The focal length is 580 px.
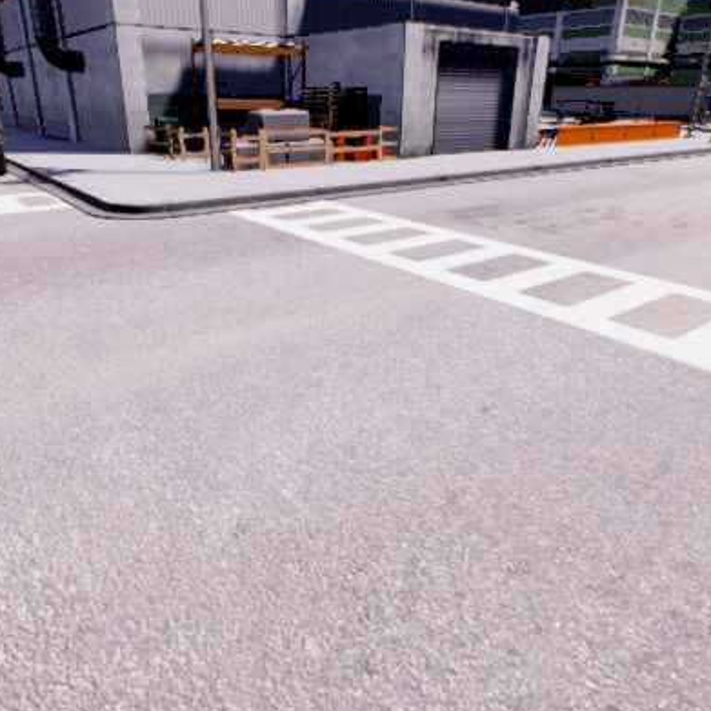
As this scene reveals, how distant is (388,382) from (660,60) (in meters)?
90.5

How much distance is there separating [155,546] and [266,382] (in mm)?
2287

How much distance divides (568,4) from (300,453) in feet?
134

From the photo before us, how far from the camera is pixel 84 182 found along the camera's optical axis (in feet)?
53.0

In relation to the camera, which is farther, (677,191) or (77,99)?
(77,99)

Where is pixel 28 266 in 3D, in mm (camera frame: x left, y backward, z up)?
(5359, -9298, 1464)

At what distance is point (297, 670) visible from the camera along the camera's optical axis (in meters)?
2.94

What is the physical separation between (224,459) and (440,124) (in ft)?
75.2

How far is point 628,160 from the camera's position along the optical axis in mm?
25304

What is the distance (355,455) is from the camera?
4625 mm

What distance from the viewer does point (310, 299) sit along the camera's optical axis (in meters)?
8.04

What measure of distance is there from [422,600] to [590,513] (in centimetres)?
145

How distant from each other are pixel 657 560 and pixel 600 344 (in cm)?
352

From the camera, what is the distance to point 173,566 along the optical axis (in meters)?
3.52

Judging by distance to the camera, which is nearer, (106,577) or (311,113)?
(106,577)

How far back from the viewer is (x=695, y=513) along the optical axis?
161 inches

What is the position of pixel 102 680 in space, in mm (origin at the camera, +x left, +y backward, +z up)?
(1223, -2848, -1567)

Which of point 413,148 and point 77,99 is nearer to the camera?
point 413,148

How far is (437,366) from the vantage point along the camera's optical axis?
20.2 feet

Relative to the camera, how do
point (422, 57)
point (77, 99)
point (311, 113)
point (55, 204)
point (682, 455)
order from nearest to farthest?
1. point (682, 455)
2. point (55, 204)
3. point (422, 57)
4. point (311, 113)
5. point (77, 99)

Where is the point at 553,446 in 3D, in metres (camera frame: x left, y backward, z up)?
(-1.60, -4.81, -0.73)

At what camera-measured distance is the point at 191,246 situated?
10671 mm

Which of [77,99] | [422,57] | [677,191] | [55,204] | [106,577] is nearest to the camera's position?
[106,577]
